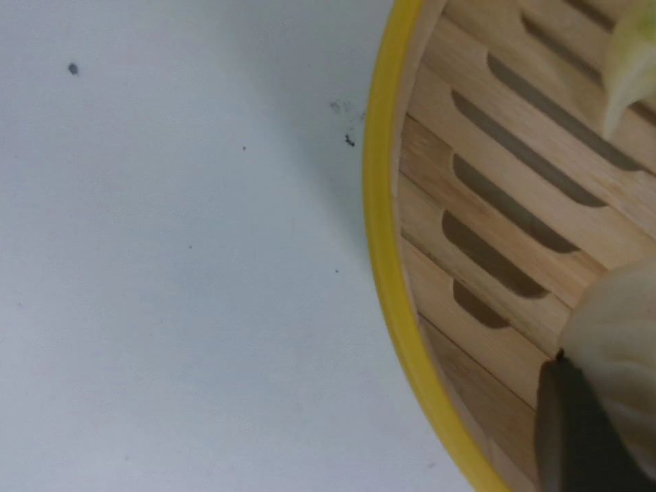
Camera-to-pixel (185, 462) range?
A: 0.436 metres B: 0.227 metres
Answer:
B
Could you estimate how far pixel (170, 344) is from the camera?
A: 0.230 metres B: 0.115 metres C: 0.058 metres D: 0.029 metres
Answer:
A
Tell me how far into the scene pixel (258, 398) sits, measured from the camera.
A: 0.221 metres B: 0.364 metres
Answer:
A
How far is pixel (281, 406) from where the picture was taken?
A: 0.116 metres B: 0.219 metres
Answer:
B
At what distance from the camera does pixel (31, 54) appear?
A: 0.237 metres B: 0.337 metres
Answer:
A
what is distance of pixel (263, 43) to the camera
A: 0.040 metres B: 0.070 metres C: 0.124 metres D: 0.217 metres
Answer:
D
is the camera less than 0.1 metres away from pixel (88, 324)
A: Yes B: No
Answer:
B
